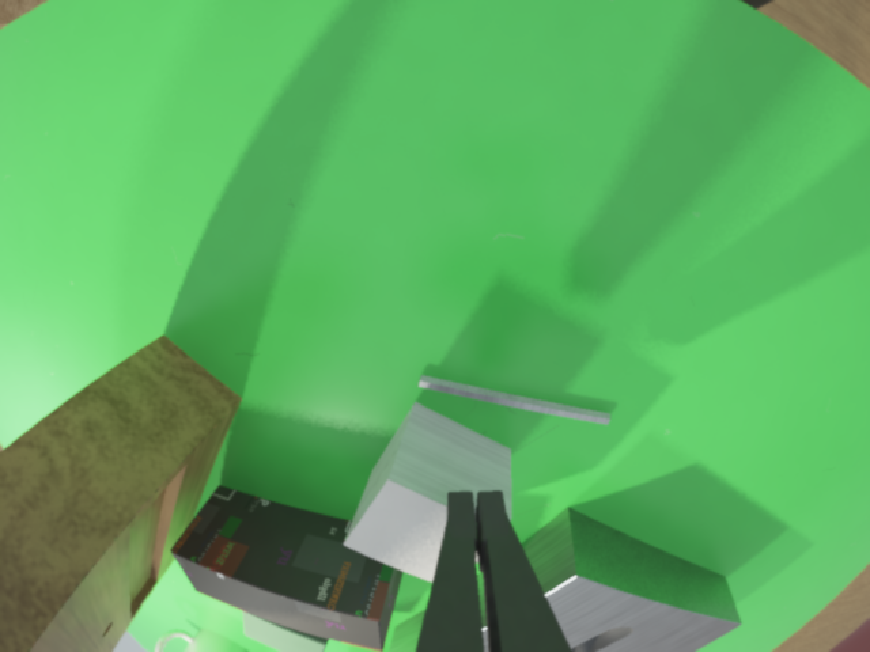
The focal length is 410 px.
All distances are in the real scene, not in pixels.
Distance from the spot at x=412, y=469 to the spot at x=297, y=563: 9.6 centimetres
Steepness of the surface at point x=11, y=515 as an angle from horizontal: 90 degrees
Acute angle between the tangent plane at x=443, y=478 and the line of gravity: 0 degrees
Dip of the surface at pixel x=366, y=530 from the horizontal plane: 0 degrees
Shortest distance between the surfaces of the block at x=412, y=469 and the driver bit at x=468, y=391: 0.9 centimetres
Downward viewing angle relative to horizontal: 66 degrees
